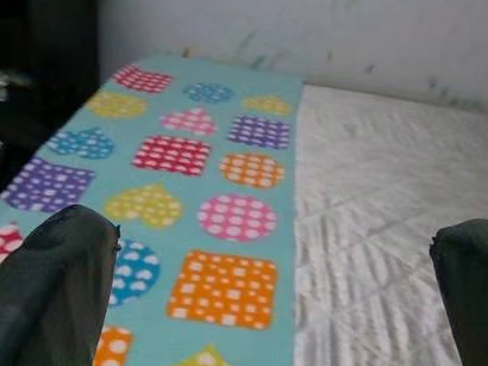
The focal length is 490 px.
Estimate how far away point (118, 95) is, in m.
1.137
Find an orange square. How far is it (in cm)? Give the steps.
Position in the image: (220, 289)
Opposite edges: (176, 283), (273, 296)
Size in the image = sqrt((273 - 176)**2 + (296 - 283)**2) = 98 px
Actual size ~ 13.4 cm
Depth = focal length * actual size / size in the image = 490 * 13.4 / 98 = 67.0 cm
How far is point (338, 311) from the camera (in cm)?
65.1
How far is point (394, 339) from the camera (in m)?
0.621
